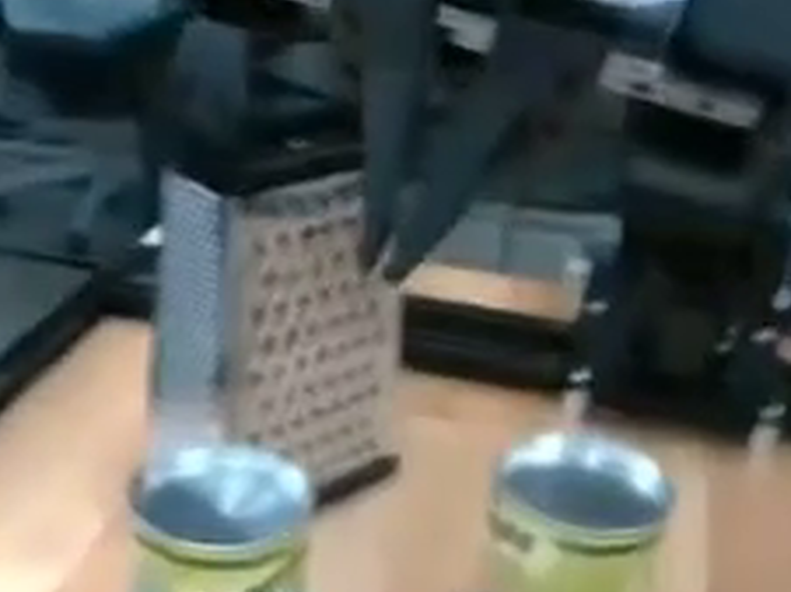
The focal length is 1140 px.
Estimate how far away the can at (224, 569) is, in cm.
40.8
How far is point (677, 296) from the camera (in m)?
0.644
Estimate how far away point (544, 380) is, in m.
0.692
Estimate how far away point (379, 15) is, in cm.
32.2
